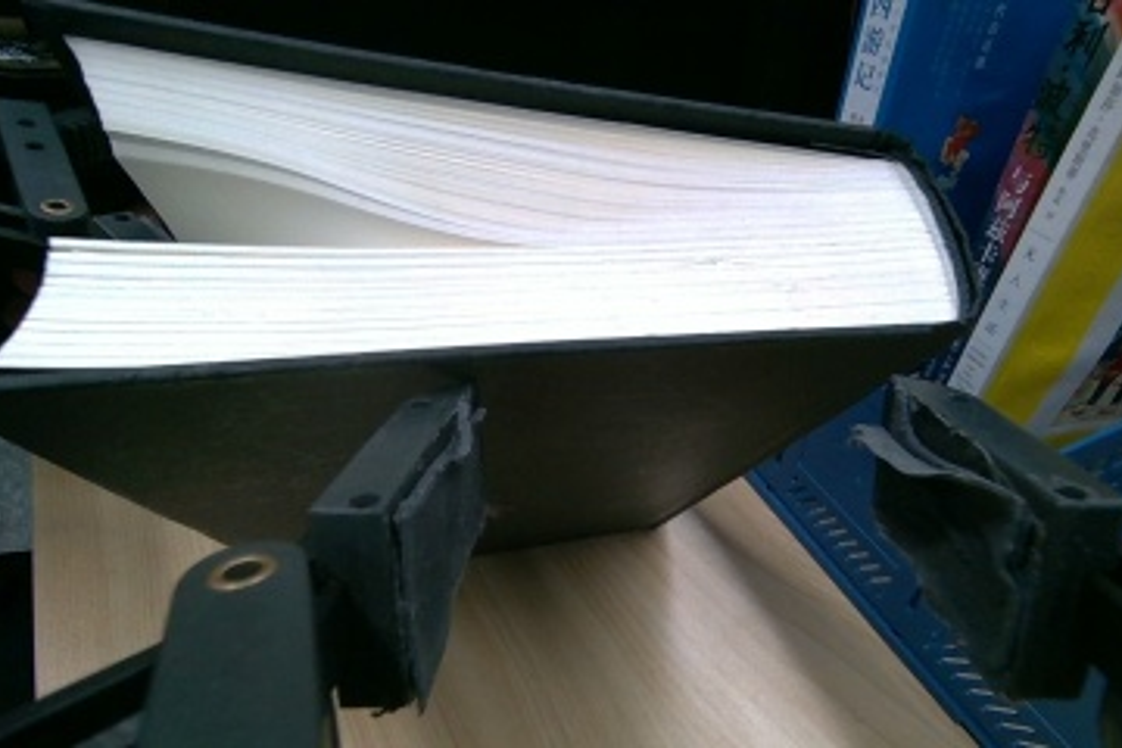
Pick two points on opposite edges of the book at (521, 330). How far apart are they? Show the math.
True span ≈ 16.6 cm
Edge pixels: (44, 254), (869, 386)
Apparent span = √((869 - 44)² + (386 - 254)²) = 835 px
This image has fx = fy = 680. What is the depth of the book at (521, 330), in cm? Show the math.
Distance from the camera = focal length · true span / apparent span = 680 · 16.6 / 835 = 13.5 cm
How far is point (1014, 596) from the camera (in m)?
0.072
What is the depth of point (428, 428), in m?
0.082
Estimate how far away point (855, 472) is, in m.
0.262
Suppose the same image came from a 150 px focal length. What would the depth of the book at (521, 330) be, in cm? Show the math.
Distance from the camera = focal length · true span / apparent span = 150 · 16.6 / 835 = 3.0 cm
